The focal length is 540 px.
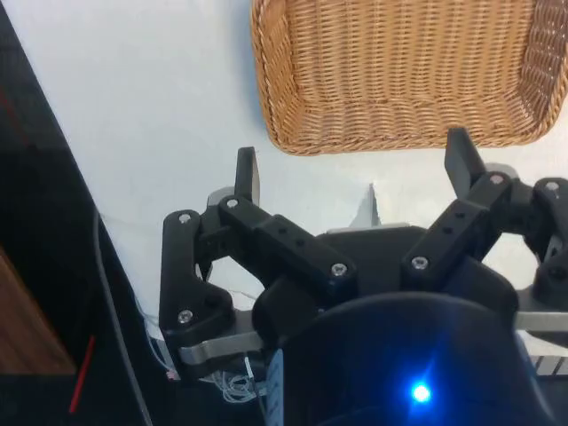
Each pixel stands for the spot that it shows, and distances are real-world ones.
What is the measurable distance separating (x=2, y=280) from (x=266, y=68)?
65.6 cm

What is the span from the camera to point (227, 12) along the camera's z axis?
540 millimetres

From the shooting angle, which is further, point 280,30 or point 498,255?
point 498,255

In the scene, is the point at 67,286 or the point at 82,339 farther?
the point at 67,286

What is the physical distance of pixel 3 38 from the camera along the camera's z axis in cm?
137.9

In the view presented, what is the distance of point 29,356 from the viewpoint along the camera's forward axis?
42.15 inches

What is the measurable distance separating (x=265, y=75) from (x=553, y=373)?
2.724 feet

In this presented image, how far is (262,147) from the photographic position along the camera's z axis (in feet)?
2.16

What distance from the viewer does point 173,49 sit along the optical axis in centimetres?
57.0

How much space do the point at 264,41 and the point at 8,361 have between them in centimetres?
91.0

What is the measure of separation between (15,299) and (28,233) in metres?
0.57

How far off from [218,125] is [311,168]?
127 millimetres

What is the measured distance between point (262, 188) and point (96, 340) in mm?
682

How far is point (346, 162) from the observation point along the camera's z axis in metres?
0.67

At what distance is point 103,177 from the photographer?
0.70 m

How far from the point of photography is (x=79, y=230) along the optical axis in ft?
4.78

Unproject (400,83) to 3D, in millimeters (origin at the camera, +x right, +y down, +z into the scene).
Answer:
(123, -148, 580)

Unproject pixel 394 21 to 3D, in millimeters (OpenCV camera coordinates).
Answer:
(106, -196, 530)

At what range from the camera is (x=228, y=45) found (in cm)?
56.5

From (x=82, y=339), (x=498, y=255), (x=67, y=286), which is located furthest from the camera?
(x=67, y=286)

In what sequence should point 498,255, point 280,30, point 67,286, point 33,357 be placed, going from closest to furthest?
point 280,30, point 498,255, point 33,357, point 67,286

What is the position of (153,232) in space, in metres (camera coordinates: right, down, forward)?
(-0.190, 0.015, 0.777)

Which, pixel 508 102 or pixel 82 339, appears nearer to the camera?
pixel 508 102
